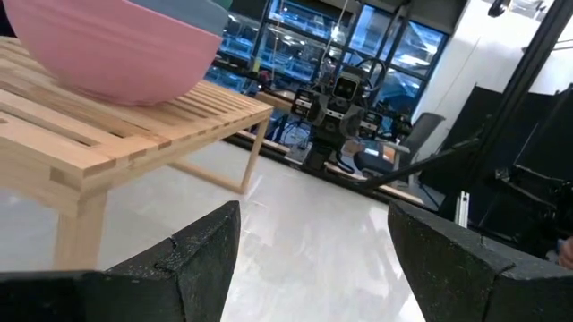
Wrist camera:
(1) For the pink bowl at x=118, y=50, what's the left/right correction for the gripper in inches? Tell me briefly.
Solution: Roughly 4.7 inches left.
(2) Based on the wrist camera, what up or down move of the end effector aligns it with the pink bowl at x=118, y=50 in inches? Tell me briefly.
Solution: Approximately 2.4 inches up.
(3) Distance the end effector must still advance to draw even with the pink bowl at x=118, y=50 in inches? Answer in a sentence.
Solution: That'd be 3.9 inches.
